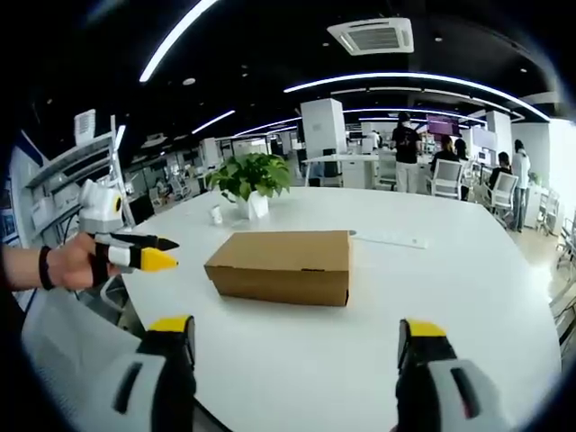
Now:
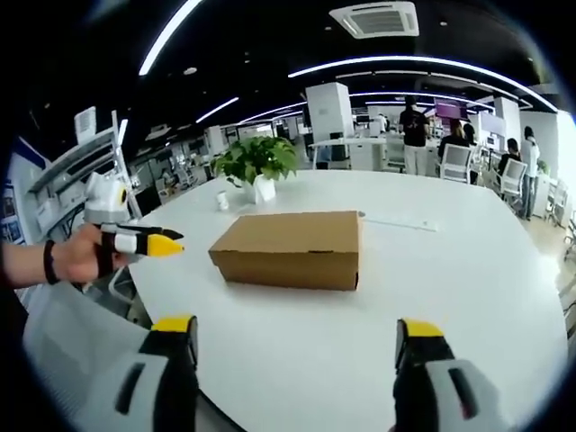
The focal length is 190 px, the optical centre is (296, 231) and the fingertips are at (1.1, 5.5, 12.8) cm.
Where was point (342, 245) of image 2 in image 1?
[333, 264]
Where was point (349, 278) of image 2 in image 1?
[340, 295]
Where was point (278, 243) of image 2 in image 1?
[272, 261]
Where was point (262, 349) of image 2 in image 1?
[257, 361]
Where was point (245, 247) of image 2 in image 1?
[239, 264]
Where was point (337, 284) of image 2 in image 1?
[328, 301]
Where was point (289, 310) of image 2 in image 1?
[283, 324]
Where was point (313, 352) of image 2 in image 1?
[307, 364]
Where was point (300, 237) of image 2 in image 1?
[292, 254]
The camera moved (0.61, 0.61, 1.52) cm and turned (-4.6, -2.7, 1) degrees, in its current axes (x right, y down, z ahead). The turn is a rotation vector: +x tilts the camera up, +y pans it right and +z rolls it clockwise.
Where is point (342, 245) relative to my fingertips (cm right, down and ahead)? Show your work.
Same point in image 1: (333, 264)
Lens distortion: small
Without the rotation = (333, 264) rotated by (4.6, 2.7, -1) degrees = (342, 248)
Shift in y = 248 − 245 = 3 px, too small to triangulate
Depth by eye ≈ 30.1 cm
Right of the camera ≈ 7.5 cm
Down from the camera ≈ 2.4 cm
From the fingertips = (right, down, depth) − fingertips = (7.5, 2.4, 30.1) − (1.1, 5.5, 12.8) = (6.4, -3.1, 17.3) cm
Between the fingers? no
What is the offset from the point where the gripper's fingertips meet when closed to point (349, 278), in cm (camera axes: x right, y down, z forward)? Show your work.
Same point in image 1: (340, 295)
Lens distortion: small
Without the rotation = (340, 295) rotated by (4.6, 2.7, -1) degrees = (349, 278)
Shift in x = 349 − 349 = 0 px, too small to triangulate
Depth by eye ≈ 31.4 cm
Right of the camera ≈ 9.3 cm
Down from the camera ≈ 8.3 cm
From the fingertips = (right, down, depth) − fingertips = (9.3, 8.3, 31.4) − (1.1, 5.5, 12.8) = (8.2, 2.8, 18.6) cm
Between the fingers? no
